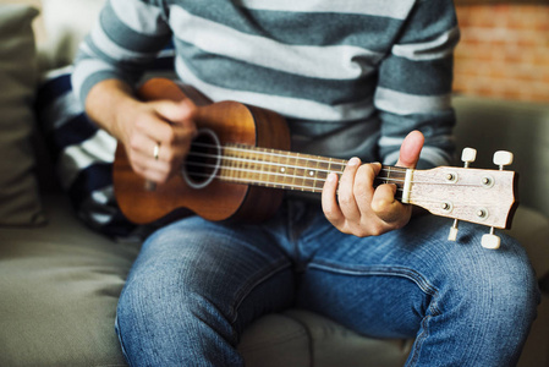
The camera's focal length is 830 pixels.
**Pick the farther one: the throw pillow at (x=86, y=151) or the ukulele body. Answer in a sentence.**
Comparing how far the throw pillow at (x=86, y=151) and the ukulele body are from the camera, the farther is the throw pillow.

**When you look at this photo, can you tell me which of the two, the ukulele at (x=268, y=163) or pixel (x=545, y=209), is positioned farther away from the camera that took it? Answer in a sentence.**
Between pixel (x=545, y=209) and the ukulele at (x=268, y=163), the one that lies farther from the camera is pixel (x=545, y=209).

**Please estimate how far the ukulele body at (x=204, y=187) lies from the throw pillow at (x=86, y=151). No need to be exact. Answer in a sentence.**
The vector from the ukulele body at (x=204, y=187) to the throw pillow at (x=86, y=151) has a length of 275 millimetres.

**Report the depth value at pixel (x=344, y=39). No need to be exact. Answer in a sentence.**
Pixel (x=344, y=39) appears at a camera distance of 1053 millimetres.

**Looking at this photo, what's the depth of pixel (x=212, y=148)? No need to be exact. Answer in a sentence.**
Pixel (x=212, y=148) sits 1045 millimetres from the camera.

